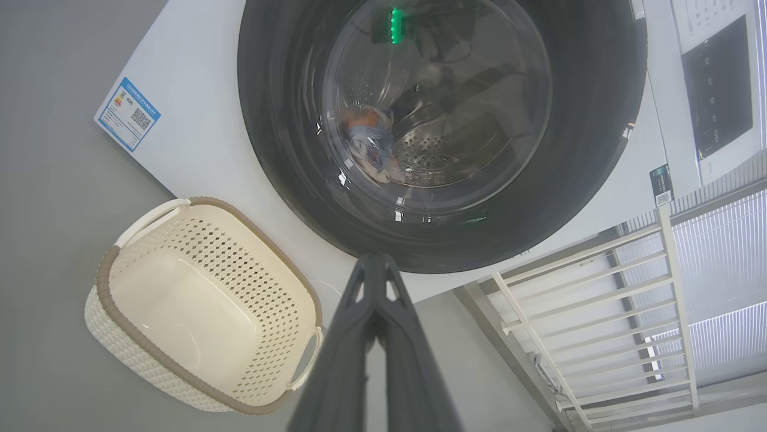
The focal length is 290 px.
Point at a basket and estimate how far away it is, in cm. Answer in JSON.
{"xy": [204, 314], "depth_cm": 48.4}
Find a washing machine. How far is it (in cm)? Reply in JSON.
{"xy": [440, 132], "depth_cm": 42.6}
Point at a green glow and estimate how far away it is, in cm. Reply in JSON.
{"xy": [395, 39], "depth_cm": 35.7}
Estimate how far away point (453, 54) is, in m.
0.361
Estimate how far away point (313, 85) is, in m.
0.366
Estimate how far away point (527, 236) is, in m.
0.417
